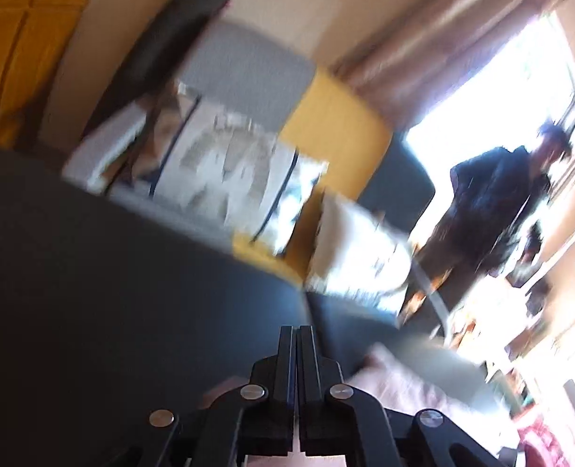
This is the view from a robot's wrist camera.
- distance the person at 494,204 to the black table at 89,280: 125.0 centimeters
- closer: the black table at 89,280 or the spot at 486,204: The black table at 89,280
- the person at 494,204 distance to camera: 93.8 centimeters
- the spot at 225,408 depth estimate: 6.9 centimeters
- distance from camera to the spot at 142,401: 19.3 centimeters
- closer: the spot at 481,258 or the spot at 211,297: The spot at 211,297
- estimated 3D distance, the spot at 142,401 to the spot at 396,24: 128.2 centimeters
